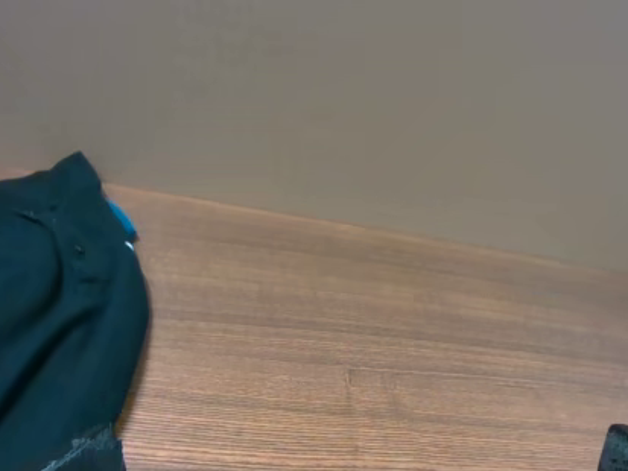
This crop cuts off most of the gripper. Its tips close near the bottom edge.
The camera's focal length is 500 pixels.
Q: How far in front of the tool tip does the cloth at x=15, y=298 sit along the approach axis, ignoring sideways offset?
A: 21.3 cm
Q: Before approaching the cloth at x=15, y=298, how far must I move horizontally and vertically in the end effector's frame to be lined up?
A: 23.2 cm to the left, then 8.5 cm down
